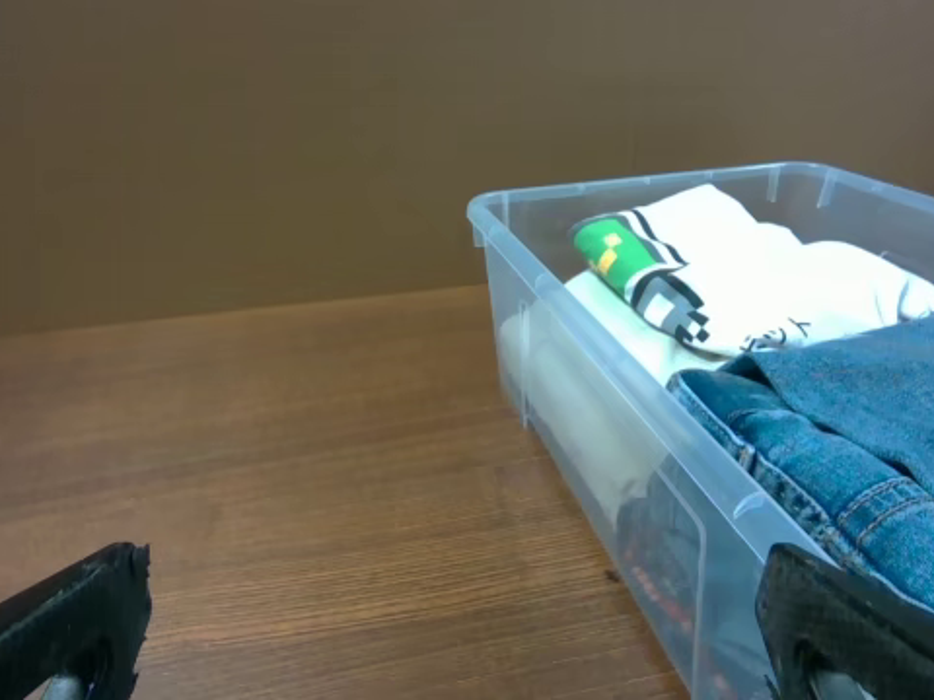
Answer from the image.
1. Left or right of the gripper: the denim at (x=896, y=426)? Return JSON.
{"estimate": "right"}
2. Operator here: in the gripper camera, should I jog up or down to aim at the container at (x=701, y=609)? Return JSON.
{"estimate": "down"}
3. How far ahead along the tool axis is the container from the TCP, in cm? Return JSON.
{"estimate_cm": 8.5}
4. How far ahead of the fingertips is the denim at (x=896, y=426), measured along the gripper's pointing direction, in cm? Return JSON.
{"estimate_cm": 11.3}
